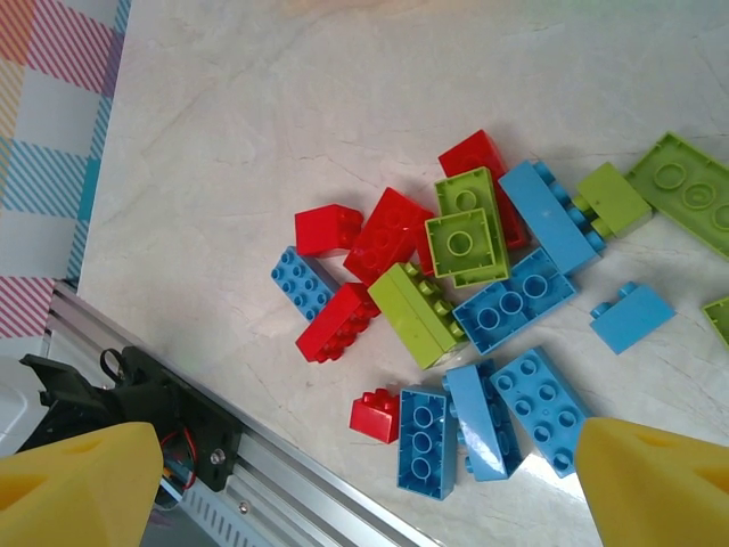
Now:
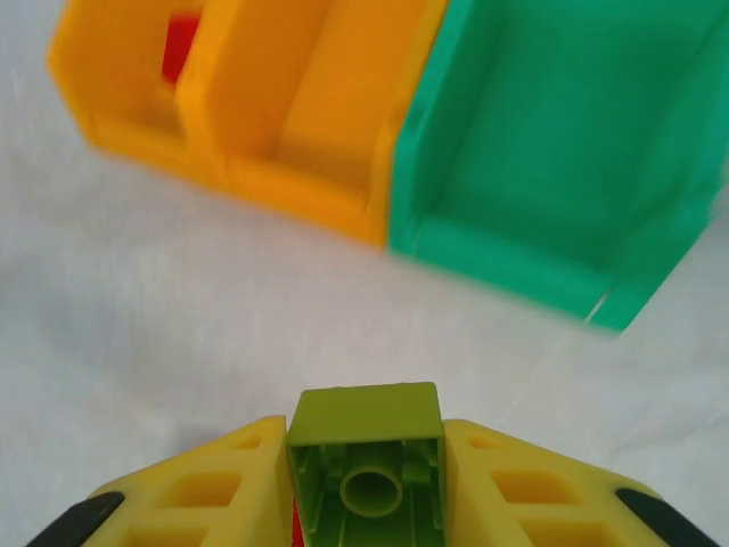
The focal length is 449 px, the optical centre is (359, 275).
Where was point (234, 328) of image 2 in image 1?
[357, 100]
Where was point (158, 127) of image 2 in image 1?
out of view
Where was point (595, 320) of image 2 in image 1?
out of view
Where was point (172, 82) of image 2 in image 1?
out of view
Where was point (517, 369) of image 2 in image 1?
[629, 48]
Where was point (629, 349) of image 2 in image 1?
out of view
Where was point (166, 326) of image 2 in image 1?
[302, 117]
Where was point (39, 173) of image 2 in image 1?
[196, 33]
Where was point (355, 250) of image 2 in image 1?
out of view
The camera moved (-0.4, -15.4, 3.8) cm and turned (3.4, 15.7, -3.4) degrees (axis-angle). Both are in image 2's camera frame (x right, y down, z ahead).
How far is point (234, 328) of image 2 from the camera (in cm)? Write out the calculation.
In image 1: (357, 100)
Lens distortion: small
Corrected for the turn = (357, 100) rotated by (-3.4, -15.7, 3.4) degrees = (242, 121)
Parallax in y = 121 - 328 = -207 px
Pixels from centre = 121 - 275 = -154 px
Depth = (focal length · move down - pixels from centre · move ahead) / parallax = (449 · (-15.4) - (-154) · 3.8) / (-207) = (-6914.6 - (-585.2)) / (-207) = -6329.4 / (-207) = 30.6 cm
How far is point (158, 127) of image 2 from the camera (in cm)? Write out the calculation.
In image 1: out of view, so can't triangulate
Depth by eye ≈ 34.1 cm
